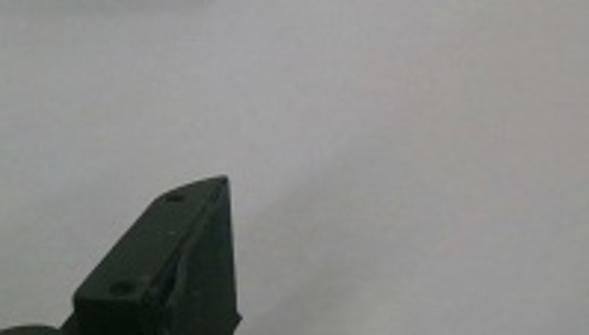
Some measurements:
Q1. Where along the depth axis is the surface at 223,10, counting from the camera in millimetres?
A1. 191

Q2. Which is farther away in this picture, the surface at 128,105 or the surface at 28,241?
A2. surface at 128,105

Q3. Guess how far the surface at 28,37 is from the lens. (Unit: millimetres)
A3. 172

